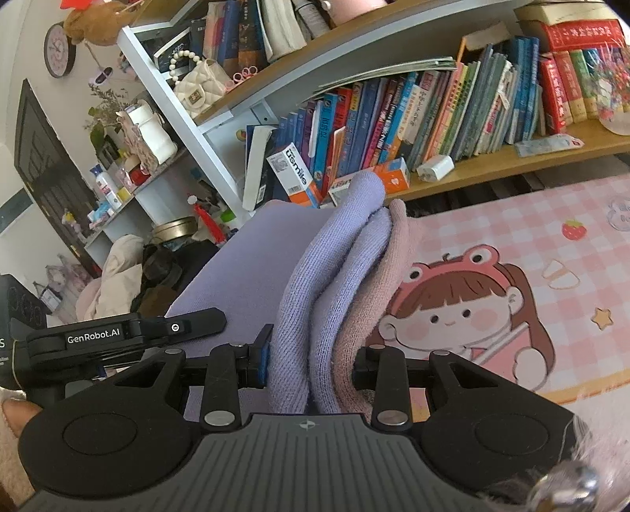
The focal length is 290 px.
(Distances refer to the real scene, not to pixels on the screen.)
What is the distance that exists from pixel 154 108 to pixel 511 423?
2.385 ft

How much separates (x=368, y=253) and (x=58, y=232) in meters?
2.761

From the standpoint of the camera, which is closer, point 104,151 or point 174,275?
point 174,275

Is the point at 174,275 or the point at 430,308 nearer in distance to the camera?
the point at 430,308

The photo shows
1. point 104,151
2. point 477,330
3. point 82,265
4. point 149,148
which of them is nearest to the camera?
point 477,330

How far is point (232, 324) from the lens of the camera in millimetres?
171

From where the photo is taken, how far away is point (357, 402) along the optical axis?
0.322 ft

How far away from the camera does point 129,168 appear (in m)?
0.712

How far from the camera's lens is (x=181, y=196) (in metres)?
0.943

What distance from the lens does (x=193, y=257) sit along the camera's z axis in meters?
0.735

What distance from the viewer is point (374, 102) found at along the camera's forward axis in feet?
1.447

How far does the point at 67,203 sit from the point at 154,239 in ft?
4.949

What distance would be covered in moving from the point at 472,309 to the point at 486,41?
0.447 meters

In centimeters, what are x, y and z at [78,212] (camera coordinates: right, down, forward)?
(-152.6, -33.6, 151.6)

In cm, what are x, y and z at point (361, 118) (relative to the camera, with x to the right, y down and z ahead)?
(9.8, -25.6, 47.3)

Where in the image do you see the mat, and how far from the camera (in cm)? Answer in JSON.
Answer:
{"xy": [511, 256], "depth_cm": 29.3}

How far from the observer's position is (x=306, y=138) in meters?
0.536

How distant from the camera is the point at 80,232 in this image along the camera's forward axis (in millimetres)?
1681
